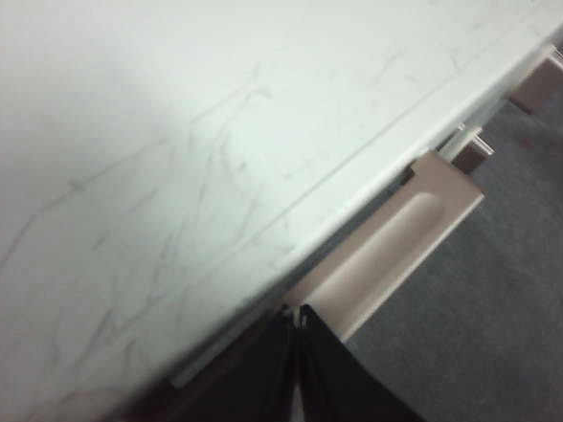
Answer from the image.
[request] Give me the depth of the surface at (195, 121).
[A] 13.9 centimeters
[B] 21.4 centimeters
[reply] [A] 13.9 centimeters
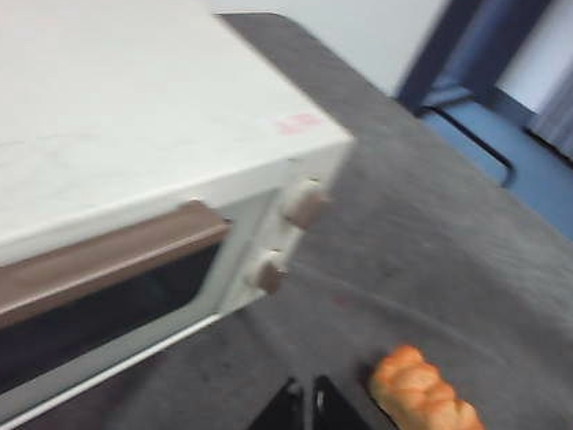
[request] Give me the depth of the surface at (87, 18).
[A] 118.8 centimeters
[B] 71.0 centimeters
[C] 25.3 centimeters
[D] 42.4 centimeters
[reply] [D] 42.4 centimeters
